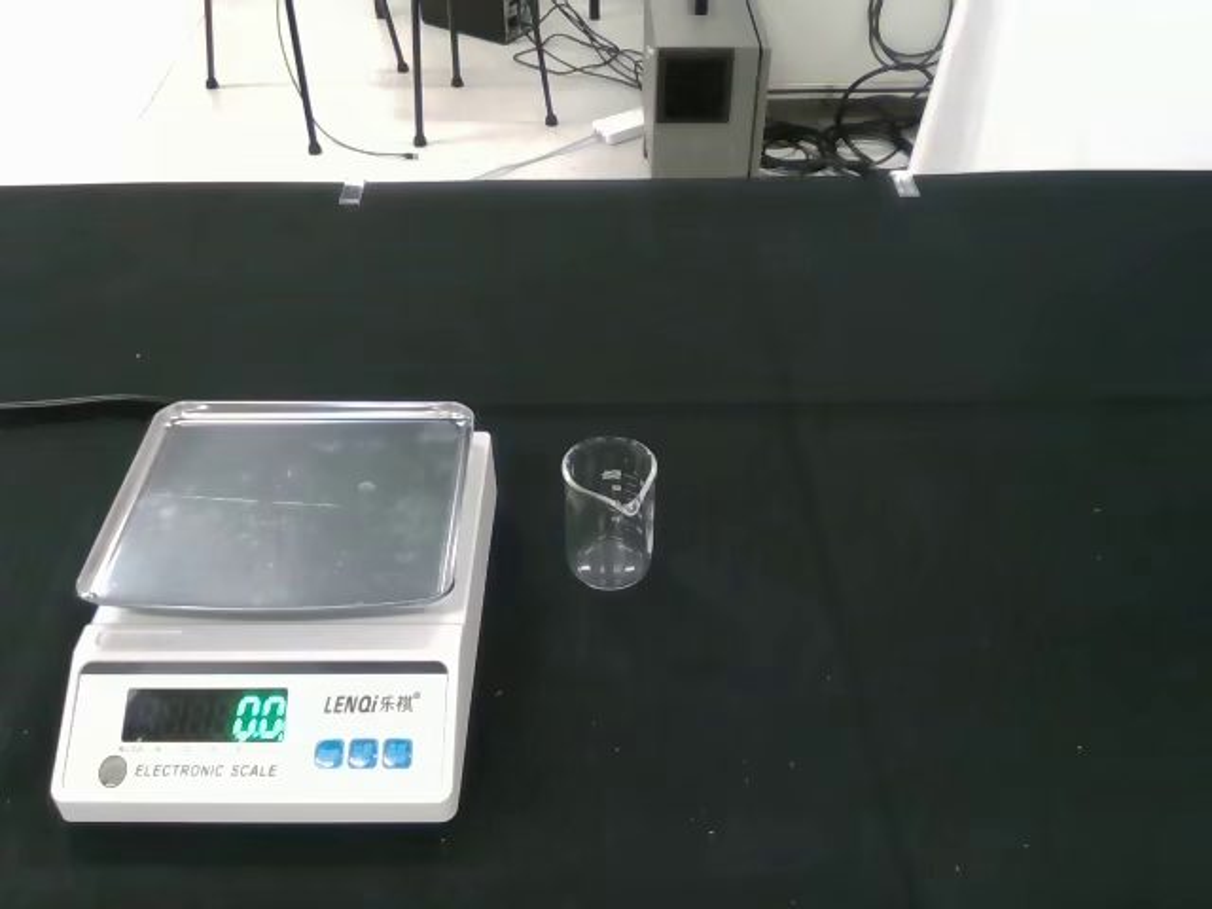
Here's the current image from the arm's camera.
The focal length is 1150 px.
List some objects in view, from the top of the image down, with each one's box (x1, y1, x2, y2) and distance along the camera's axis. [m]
- black cable: [513, 0, 642, 89]; 3.024 m
- gray computer tower: [644, 0, 771, 178]; 2.206 m
- black cable: [867, 0, 954, 66]; 2.603 m
- black cable: [831, 62, 934, 169]; 2.747 m
- white power strip: [593, 108, 644, 146]; 2.711 m
- white electronic scale: [51, 403, 496, 824]; 0.569 m
- clear glass beaker: [562, 437, 657, 591]; 0.681 m

